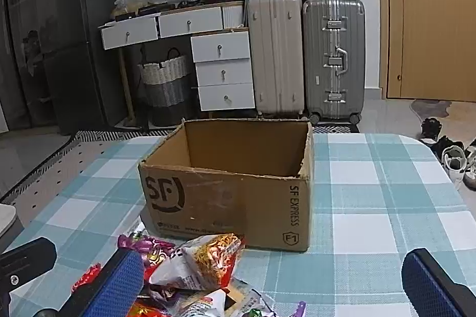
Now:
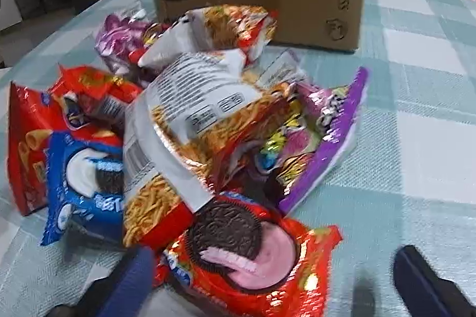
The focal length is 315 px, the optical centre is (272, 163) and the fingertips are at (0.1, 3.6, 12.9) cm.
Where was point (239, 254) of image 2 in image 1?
out of view
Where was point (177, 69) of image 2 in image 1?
out of view
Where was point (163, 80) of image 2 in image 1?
out of view
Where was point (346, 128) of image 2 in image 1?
out of view
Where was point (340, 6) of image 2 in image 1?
[292, 223]
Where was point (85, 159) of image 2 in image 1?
out of view
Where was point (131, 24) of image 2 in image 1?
[138, 245]
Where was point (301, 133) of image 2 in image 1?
out of view
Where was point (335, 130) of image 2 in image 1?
out of view
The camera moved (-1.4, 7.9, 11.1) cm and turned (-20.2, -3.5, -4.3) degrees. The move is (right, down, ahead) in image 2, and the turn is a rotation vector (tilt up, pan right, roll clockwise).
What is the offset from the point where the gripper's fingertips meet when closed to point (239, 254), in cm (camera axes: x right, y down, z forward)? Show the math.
In image 1: out of view, so can't triangulate
Estimated depth ≈ 11.2 cm
Right of the camera ≈ -1.2 cm
Down from the camera ≈ 3.4 cm
Offset = (right, down, depth) - fingertips = (-1.2, 3.4, 11.2) - (0.1, 3.6, 12.9) = (-1.3, -0.2, -1.7) cm
If I closed now, would that point be between the fingertips? yes
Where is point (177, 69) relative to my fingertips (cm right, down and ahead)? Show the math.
In image 1: out of view, so can't triangulate
Estimated depth ≈ 13.7 cm
Right of the camera ≈ -4.4 cm
Down from the camera ≈ -4.4 cm
Offset = (right, down, depth) - fingertips = (-4.4, -4.4, 13.7) - (0.1, 3.6, 12.9) = (-4.5, -8.0, 0.8) cm
If I closed now, would that point be between the fingertips? no
